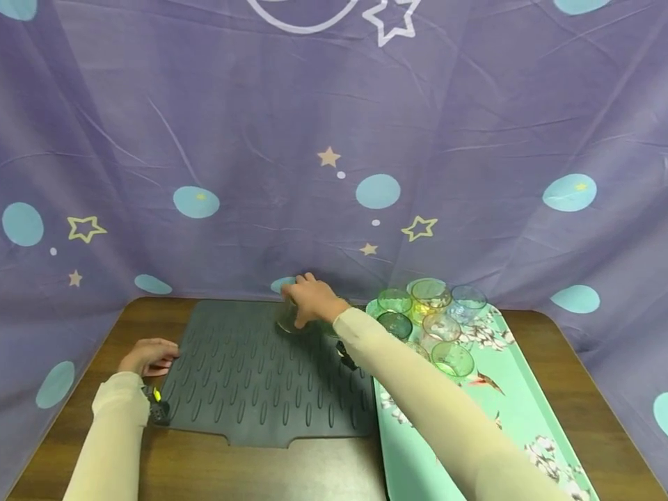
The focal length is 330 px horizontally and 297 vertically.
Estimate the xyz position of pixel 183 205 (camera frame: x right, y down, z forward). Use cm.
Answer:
(-24.9, -8.3, 53.1)

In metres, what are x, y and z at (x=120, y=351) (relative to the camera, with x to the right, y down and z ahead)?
(-0.450, 0.237, 0.668)

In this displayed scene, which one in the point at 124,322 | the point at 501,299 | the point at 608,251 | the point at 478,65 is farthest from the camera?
the point at 501,299

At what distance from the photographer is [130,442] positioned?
39.6cm

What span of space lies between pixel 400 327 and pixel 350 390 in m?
0.168

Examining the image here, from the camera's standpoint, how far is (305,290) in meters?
0.588

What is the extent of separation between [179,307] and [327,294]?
426 millimetres

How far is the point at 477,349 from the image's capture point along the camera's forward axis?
723 mm

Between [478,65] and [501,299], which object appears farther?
[501,299]

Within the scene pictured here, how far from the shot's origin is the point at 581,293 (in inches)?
28.19

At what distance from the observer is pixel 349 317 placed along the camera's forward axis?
0.487 metres

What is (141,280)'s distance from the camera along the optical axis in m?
0.709

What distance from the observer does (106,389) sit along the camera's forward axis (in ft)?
1.481

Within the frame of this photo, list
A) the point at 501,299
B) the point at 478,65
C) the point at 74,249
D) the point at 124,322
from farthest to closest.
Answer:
the point at 501,299 > the point at 124,322 > the point at 74,249 > the point at 478,65

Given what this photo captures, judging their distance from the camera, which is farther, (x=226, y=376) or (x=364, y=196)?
(x=226, y=376)

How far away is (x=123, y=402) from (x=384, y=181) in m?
0.520

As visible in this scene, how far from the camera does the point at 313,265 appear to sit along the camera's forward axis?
27.30 inches

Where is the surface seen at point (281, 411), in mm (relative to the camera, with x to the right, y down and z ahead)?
(-95, 324, 594)

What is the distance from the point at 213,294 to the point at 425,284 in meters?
0.499

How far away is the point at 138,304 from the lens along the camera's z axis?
756 mm

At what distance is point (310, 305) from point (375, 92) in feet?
1.207

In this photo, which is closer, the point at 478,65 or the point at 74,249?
the point at 478,65

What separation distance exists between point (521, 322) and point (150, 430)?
0.807 meters
